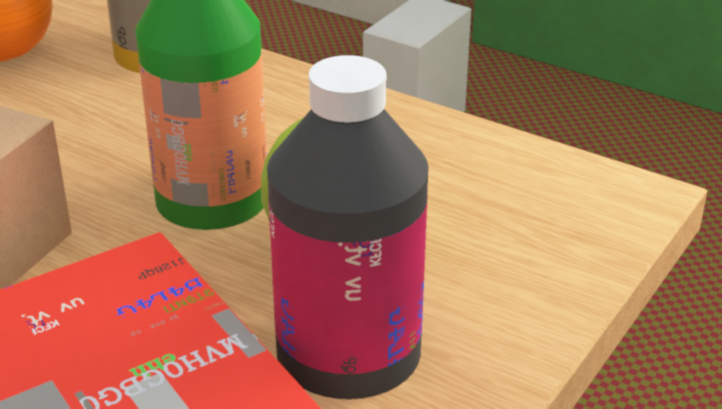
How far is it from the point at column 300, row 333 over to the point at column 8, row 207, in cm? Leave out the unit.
16.2
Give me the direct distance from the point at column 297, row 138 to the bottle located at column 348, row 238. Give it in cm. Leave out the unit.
4.5
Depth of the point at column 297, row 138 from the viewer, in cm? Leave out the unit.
47.3
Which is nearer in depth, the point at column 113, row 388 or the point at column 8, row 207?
point at column 113, row 388
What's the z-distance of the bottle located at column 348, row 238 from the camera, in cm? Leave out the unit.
46.7
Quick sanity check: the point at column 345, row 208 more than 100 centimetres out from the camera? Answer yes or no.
No.
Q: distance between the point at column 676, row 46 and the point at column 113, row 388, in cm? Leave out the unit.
212.0
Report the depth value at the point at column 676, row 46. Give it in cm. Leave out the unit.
243.1
